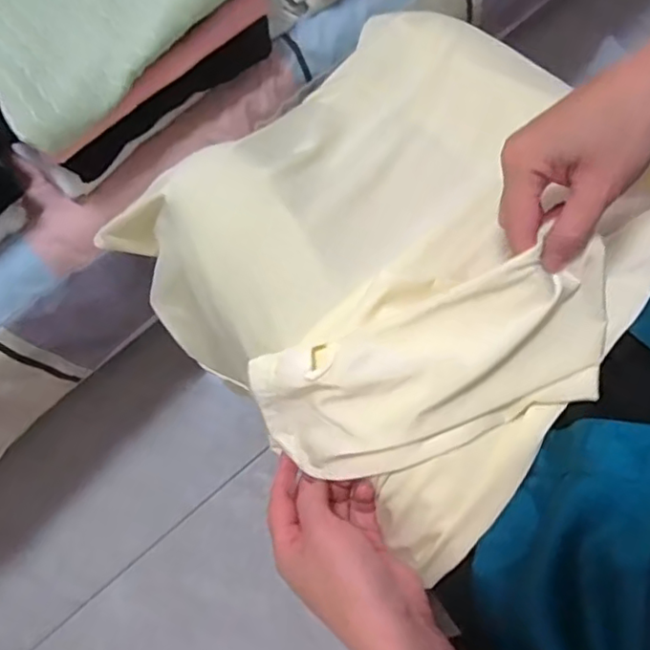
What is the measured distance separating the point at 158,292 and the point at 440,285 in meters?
0.22

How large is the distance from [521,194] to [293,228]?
5.79 inches

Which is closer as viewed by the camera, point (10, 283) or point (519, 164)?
point (519, 164)

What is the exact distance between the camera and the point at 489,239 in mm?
404

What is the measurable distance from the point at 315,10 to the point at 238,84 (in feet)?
0.38

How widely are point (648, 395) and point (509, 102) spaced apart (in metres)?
0.25

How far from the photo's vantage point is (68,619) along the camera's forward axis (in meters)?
0.88

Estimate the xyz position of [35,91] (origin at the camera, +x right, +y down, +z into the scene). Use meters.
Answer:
(-0.224, -0.182, 0.459)

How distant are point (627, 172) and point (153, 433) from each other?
777mm

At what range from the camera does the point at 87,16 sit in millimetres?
483

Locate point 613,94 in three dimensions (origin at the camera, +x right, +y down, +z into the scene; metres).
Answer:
(0.149, -0.119, 0.303)

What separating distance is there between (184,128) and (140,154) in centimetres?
5.0

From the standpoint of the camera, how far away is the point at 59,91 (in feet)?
1.52

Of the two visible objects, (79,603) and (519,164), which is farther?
(79,603)

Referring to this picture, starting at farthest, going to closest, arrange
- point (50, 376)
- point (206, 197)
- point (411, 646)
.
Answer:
point (50, 376) > point (206, 197) > point (411, 646)

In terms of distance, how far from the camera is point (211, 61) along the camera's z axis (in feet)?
1.78

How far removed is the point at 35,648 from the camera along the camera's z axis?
878 millimetres

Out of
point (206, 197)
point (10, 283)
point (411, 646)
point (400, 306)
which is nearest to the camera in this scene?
point (411, 646)

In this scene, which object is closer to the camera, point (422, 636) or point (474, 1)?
point (422, 636)

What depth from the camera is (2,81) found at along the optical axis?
455 mm

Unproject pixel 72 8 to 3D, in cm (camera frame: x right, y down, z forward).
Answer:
(-20.8, -26.1, 48.3)

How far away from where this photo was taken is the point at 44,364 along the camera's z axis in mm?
629

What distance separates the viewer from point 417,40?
0.50 metres
